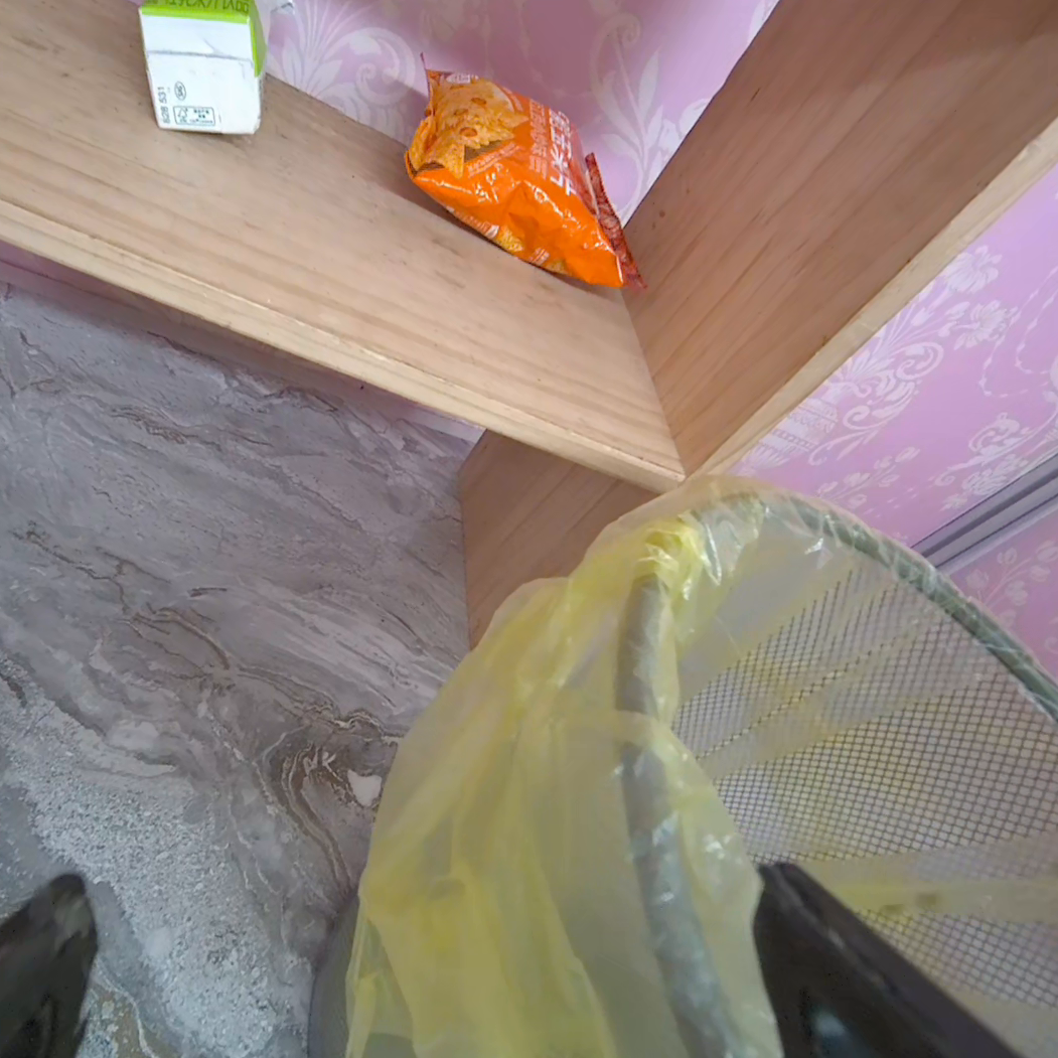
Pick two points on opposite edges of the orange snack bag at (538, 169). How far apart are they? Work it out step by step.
True size ≈ 8.3 cm
Opposite edges: (503, 248), (563, 115)
Size in pixels = √((563 - 503)² + (248 - 115)²) = 146 px
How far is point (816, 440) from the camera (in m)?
0.721
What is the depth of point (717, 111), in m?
0.381
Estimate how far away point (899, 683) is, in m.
0.265
